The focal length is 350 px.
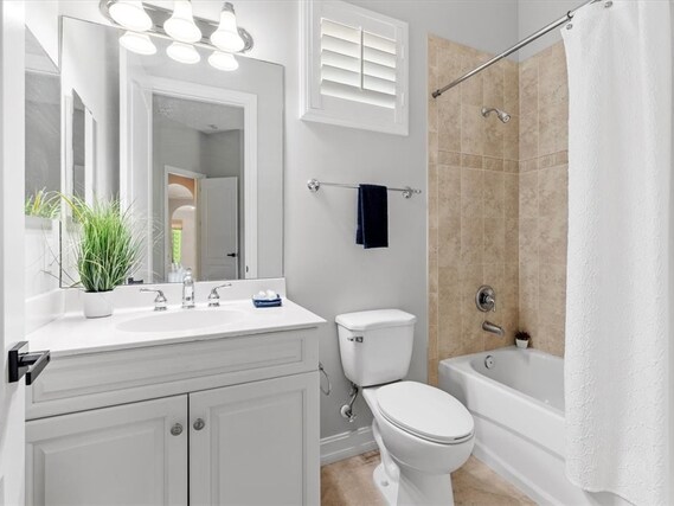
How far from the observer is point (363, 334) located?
165cm

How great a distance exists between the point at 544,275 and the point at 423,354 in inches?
35.7

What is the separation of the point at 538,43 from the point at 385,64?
1092 millimetres

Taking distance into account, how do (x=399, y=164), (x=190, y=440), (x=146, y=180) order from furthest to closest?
(x=399, y=164)
(x=146, y=180)
(x=190, y=440)

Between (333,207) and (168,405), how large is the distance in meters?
1.12

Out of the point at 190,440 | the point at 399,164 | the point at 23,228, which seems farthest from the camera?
the point at 399,164

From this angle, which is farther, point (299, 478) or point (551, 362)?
point (551, 362)

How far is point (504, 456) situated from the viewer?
1663 mm

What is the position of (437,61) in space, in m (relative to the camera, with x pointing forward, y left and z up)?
(2.01, -0.58, 1.11)

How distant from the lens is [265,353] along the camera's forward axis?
1148mm

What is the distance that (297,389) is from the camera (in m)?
1.20

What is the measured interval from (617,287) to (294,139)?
1.45m

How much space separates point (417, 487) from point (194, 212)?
1.46m

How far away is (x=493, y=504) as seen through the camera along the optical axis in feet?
4.96

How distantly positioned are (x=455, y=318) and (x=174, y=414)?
1.58 metres

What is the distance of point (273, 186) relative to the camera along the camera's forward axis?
1671 millimetres

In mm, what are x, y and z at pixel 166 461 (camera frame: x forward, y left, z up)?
(1038, 499, -611)

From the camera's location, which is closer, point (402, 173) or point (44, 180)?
point (44, 180)

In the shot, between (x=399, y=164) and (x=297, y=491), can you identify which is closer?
(x=297, y=491)

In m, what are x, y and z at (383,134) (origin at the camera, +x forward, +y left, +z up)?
(1.90, -0.25, 0.64)

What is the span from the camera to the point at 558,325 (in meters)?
2.06

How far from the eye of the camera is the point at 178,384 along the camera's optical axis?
105 centimetres

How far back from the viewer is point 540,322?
217cm
